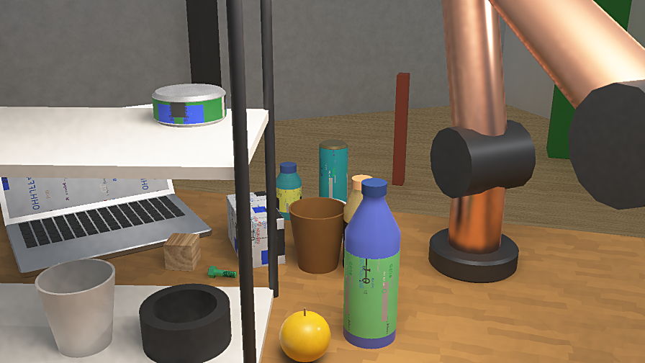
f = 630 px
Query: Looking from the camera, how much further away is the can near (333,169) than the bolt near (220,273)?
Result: 0.19 meters
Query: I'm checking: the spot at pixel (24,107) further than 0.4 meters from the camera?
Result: yes
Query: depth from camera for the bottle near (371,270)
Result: 0.73 meters
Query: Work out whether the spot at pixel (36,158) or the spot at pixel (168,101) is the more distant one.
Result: the spot at pixel (168,101)
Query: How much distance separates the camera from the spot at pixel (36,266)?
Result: 0.94 meters
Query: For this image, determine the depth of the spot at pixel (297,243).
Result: 0.94 meters
